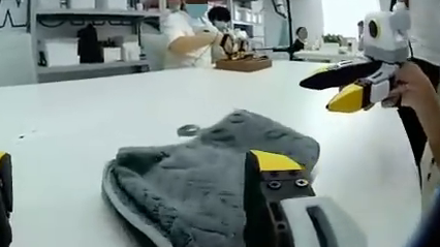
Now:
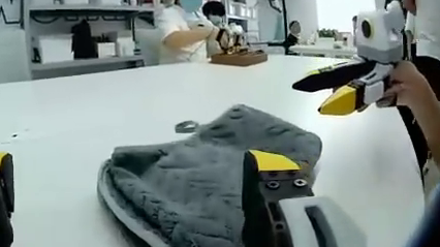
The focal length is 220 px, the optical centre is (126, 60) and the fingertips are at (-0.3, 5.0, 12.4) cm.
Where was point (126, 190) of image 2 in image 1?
[129, 188]
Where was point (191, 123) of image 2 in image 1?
[193, 127]
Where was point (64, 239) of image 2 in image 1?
[68, 234]
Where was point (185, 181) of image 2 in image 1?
[184, 180]
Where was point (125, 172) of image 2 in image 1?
[128, 172]
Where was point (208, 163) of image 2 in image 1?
[207, 164]
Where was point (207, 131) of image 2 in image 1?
[207, 135]
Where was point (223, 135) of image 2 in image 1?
[223, 139]
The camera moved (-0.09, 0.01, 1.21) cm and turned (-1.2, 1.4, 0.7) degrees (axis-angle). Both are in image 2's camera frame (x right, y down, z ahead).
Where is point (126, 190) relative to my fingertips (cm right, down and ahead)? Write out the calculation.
Same point in image 1: (129, 188)
Lens distortion: too large to triangulate
Depth ≈ 16.6 cm
Right of the camera ≈ 0.0 cm
Down from the camera ≈ 11.3 cm
Offset = (right, down, depth) − fingertips = (0.0, 11.3, 16.6) − (-0.3, 5.0, 12.4) = (0.3, 6.3, 4.2) cm
Would the fingertips close on that exact spot? no
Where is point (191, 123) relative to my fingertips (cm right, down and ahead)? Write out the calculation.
Same point in image 1: (193, 127)
Lens distortion: small
With the camera's turn undone = (193, 127) rotated by (1.2, -1.4, -0.7) degrees = (188, 121)
Shift in x = 188 − 191 = -3 px, too small to triangulate
Depth ≈ 28.6 cm
Right of the camera ≈ 9.1 cm
Down from the camera ≈ 8.8 cm
Offset = (right, down, depth) − fingertips = (9.1, 8.8, 28.6) − (-0.3, 5.0, 12.4) = (9.4, 3.8, 16.2) cm
Would the fingertips close on that exact spot? no
